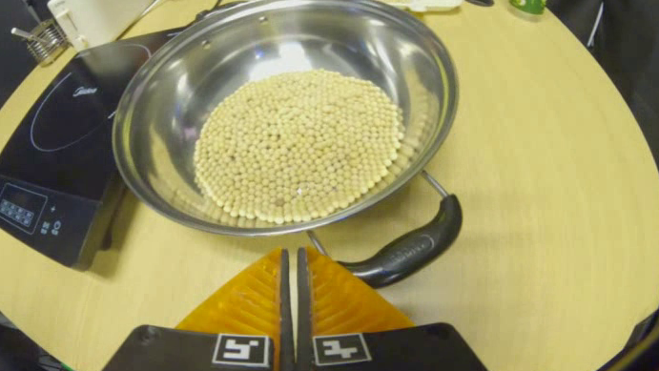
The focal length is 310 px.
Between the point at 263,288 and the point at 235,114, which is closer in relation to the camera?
the point at 263,288

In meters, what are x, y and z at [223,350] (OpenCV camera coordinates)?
(-0.026, 0.053, 0.069)

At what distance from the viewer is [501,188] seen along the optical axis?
223 millimetres

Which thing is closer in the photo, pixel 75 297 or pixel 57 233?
pixel 57 233

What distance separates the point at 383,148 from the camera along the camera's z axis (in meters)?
0.238

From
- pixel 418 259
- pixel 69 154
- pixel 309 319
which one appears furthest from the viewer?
pixel 69 154

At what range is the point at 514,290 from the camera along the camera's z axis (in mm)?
182

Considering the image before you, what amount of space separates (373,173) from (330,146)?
0.044m

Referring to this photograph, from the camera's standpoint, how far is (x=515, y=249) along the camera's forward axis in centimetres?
19.7

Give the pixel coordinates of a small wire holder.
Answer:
(43, 40)

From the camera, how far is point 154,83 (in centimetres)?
24.7

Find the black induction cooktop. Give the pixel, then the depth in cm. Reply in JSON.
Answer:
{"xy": [57, 140], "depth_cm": 22.9}

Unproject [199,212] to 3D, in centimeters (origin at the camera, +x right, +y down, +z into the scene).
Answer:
(-9.0, 2.4, 20.3)

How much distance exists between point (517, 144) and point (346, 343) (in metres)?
0.248

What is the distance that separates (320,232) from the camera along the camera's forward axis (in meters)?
0.224

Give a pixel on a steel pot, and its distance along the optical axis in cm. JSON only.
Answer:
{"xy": [172, 69], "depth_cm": 25.9}

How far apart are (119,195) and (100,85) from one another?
0.182 meters

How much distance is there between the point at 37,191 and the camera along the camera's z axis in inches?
7.68

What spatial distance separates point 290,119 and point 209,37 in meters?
0.146

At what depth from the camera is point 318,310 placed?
103 millimetres

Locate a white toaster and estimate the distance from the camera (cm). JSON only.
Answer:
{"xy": [100, 3], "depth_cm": 33.6}

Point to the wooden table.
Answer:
[563, 164]
